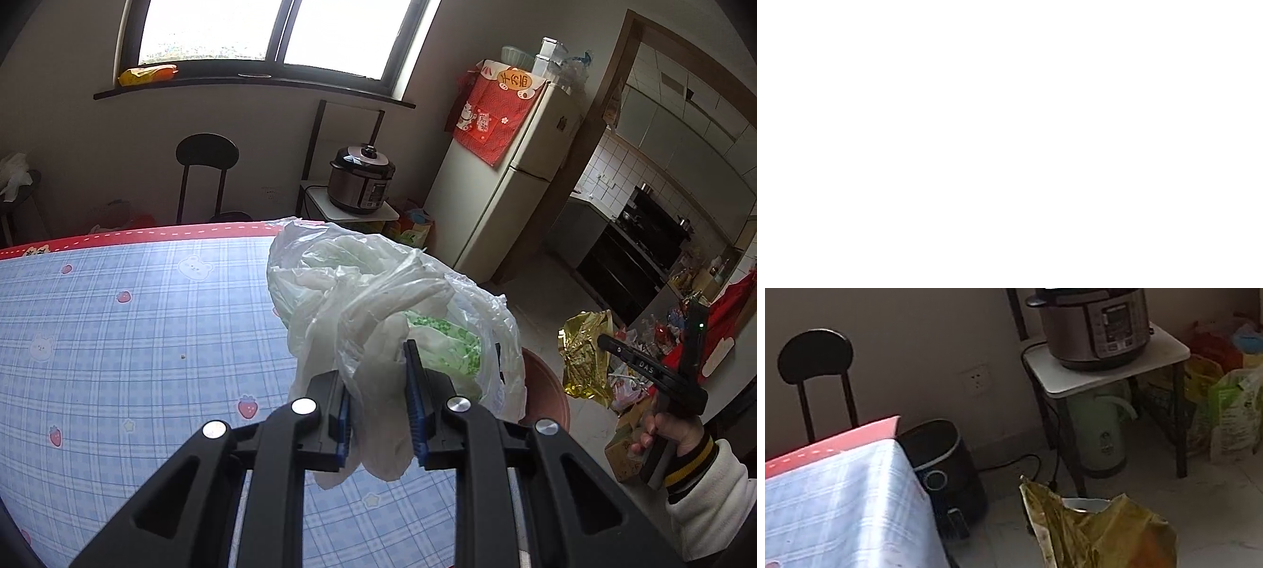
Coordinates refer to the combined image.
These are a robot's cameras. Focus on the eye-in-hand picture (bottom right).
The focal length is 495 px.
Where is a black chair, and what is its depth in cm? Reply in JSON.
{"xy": [810, 368], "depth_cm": 104.3}
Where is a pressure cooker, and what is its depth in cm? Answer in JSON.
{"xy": [1095, 310], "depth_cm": 108.3}
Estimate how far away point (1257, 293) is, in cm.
156.8
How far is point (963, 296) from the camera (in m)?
1.365
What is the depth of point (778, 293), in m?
1.175
